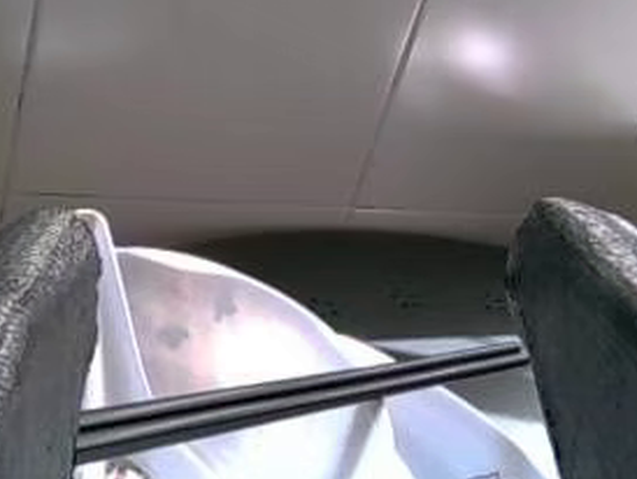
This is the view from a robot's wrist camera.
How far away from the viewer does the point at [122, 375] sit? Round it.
30 centimetres
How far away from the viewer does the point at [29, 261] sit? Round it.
8 centimetres
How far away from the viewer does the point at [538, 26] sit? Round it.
52 centimetres
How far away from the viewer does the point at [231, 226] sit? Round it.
49 centimetres
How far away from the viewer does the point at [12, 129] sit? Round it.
41 centimetres
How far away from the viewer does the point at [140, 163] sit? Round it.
45 centimetres
